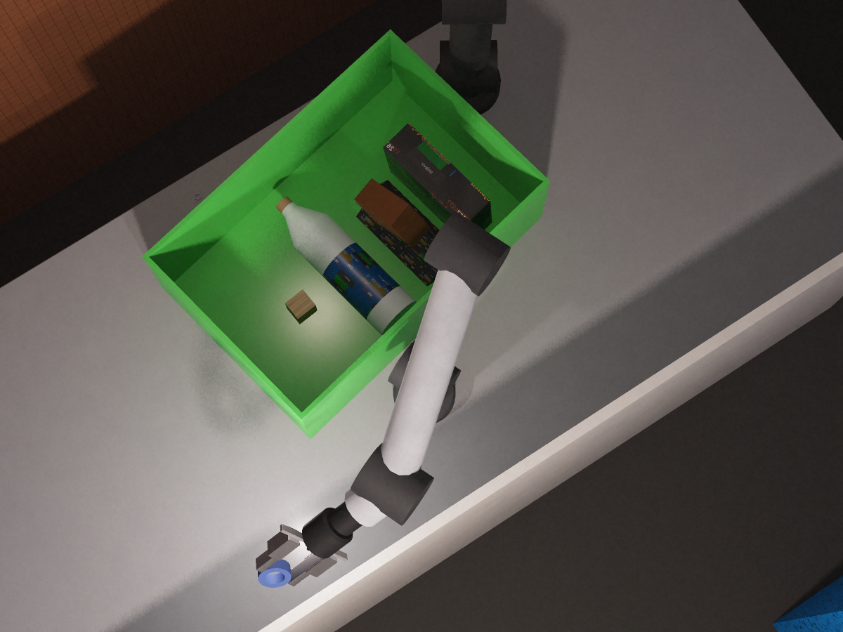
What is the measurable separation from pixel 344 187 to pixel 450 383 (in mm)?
506

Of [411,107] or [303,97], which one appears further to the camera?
[303,97]

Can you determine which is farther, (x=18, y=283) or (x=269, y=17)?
(x=269, y=17)

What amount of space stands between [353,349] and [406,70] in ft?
1.72

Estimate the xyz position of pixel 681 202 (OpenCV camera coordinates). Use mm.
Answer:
(489, -214, 2999)

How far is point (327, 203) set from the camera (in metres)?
3.00

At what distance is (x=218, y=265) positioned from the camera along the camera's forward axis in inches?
116.91

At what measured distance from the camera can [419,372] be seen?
231.8 centimetres

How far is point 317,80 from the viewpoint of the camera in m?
3.73

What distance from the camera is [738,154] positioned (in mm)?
3021

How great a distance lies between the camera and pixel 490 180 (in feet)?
9.87

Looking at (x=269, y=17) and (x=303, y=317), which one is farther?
(x=269, y=17)

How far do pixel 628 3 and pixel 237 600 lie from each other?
1.36 metres

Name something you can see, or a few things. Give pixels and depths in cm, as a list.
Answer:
- box (435, 178): 283.2 cm

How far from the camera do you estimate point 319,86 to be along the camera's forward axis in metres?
3.73

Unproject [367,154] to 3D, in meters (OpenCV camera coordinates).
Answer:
(-0.103, -0.307, 3.019)

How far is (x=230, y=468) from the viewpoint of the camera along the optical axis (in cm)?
288.6

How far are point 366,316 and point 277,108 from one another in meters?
0.99
